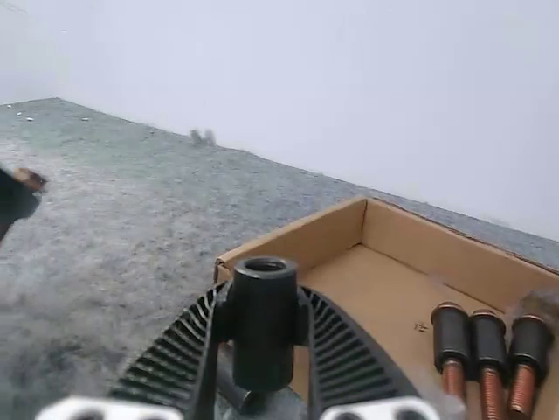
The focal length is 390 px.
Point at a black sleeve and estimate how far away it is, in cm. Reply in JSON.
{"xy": [260, 336], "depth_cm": 11.7}
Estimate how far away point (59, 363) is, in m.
0.19
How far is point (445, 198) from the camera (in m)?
0.41
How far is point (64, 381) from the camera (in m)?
0.18
